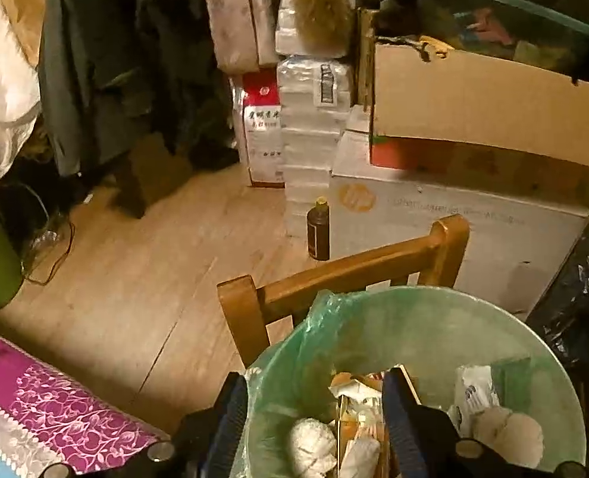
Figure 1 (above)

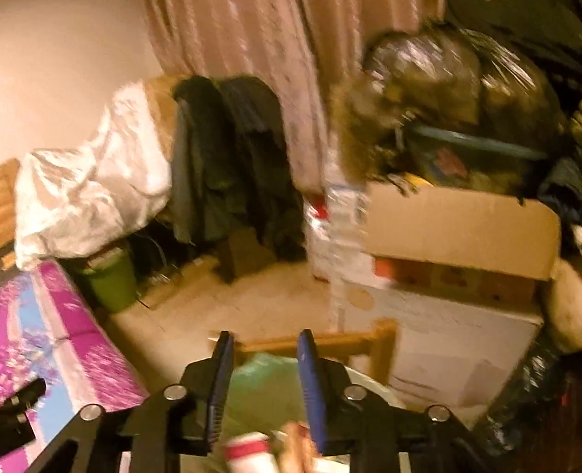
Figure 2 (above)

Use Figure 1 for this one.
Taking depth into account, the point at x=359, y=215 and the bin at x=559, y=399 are 49 centimeters apart.
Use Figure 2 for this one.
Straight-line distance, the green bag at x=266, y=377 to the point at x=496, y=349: 54 centimeters.
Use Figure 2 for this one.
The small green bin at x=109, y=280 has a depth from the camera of 120 centimeters.
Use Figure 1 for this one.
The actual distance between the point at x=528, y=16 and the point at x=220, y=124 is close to 118 centimeters.
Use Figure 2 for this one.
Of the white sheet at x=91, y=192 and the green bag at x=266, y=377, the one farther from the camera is the white sheet.
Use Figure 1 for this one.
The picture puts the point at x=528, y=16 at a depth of 34 centimeters.
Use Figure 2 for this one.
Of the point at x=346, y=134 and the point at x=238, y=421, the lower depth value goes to the point at x=238, y=421.
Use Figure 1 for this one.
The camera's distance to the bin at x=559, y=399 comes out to 21 centimeters.
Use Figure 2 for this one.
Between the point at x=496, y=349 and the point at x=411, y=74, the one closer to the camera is the point at x=411, y=74.
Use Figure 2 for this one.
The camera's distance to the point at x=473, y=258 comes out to 41 centimeters.
